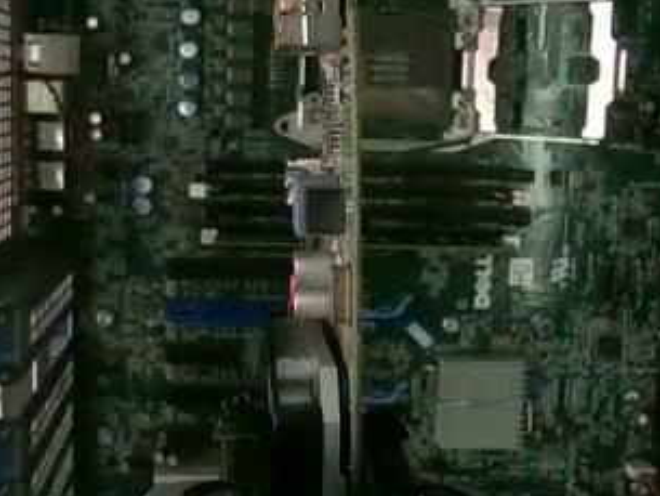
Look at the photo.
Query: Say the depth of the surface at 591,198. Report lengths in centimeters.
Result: 41.3cm
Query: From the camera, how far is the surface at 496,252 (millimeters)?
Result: 412mm
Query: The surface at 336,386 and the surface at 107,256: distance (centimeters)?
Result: 27.5cm
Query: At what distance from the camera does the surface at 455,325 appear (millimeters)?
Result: 417mm
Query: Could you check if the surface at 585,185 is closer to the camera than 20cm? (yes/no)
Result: no
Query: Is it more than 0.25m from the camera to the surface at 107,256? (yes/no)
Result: yes
